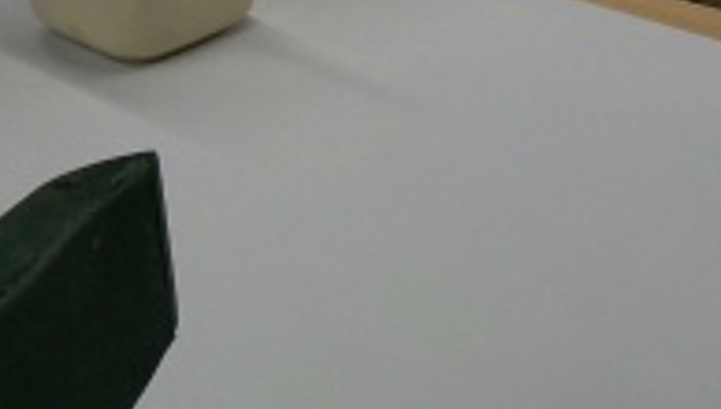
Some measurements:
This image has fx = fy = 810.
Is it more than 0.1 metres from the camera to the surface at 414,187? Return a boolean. true
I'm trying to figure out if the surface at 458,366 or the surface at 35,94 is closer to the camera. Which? It looks like the surface at 458,366 is nearer.
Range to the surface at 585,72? 0.35 metres, roughly.
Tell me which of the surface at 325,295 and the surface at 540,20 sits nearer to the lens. The nearer one is the surface at 325,295.
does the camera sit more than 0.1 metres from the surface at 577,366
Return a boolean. true
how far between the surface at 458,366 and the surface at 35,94 Around 0.21 metres.
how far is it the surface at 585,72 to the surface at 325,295 I'd say 0.18 metres.
